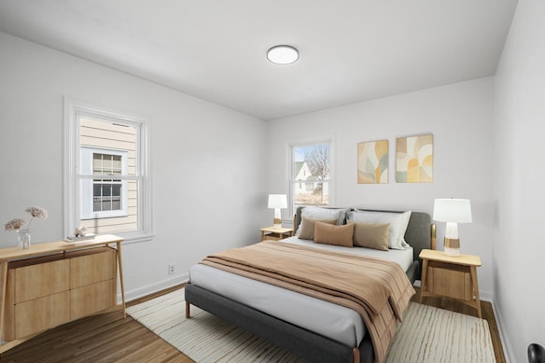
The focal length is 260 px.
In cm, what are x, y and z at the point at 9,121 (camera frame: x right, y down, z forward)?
(-236, -54, 240)

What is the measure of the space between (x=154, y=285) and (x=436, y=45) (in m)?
4.13

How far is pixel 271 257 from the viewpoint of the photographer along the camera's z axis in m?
2.62

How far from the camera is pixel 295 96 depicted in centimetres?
388

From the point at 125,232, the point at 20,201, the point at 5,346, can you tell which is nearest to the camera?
the point at 5,346

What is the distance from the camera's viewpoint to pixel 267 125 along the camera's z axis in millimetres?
5285

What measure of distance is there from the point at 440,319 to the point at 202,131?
12.6ft

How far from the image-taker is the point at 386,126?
150 inches

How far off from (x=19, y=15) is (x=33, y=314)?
2.42 m

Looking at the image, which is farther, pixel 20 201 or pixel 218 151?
pixel 218 151

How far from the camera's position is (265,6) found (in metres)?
1.98

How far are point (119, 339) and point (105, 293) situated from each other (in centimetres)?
50

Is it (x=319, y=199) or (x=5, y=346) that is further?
(x=319, y=199)

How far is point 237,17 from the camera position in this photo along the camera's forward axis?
83.0 inches

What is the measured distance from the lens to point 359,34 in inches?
90.7

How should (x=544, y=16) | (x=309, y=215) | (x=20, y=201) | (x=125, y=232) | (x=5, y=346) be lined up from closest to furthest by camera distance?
1. (x=544, y=16)
2. (x=5, y=346)
3. (x=20, y=201)
4. (x=125, y=232)
5. (x=309, y=215)

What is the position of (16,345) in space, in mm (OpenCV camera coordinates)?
(-2127, 1367, 2169)

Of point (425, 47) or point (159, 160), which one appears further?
point (159, 160)

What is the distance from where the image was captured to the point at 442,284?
9.14 ft

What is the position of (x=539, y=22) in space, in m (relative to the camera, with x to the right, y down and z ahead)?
(1.43, -0.85, 1.38)

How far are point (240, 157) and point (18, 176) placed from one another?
290 centimetres

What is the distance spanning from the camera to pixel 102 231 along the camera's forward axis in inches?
122

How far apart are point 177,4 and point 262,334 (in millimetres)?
2592
